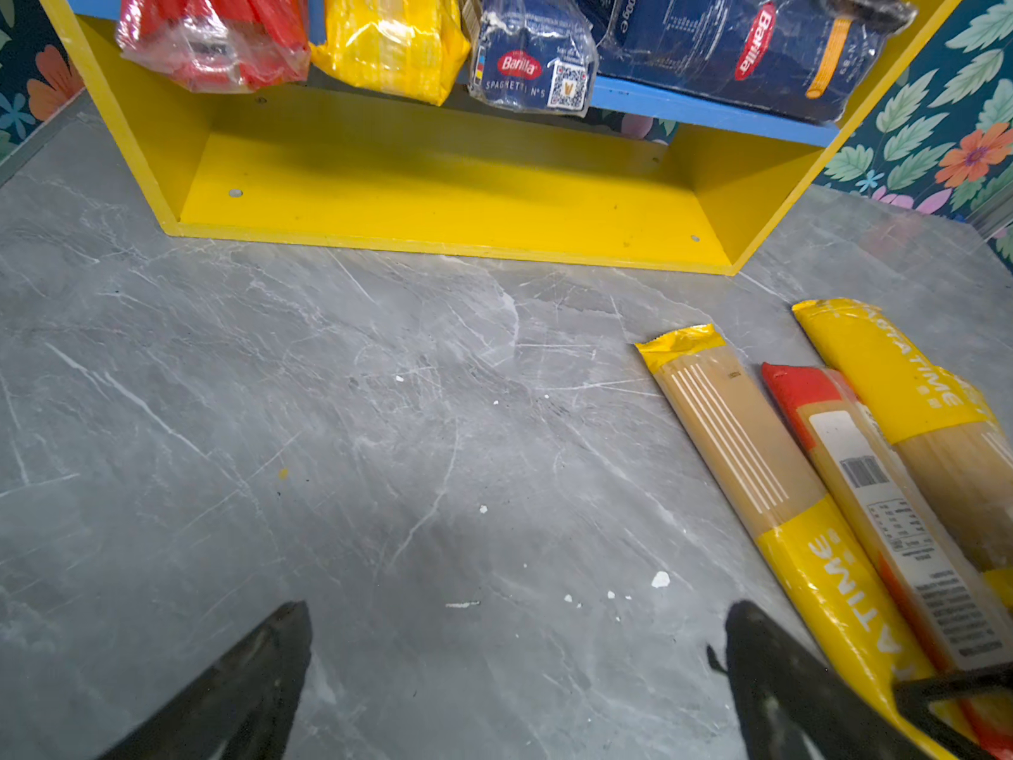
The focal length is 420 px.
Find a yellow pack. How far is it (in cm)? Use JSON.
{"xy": [395, 49], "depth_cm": 19.6}
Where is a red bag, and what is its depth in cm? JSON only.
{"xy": [222, 45], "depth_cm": 18.0}
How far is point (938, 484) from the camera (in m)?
0.323
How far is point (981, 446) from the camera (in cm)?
33.3
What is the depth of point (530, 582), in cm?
25.1
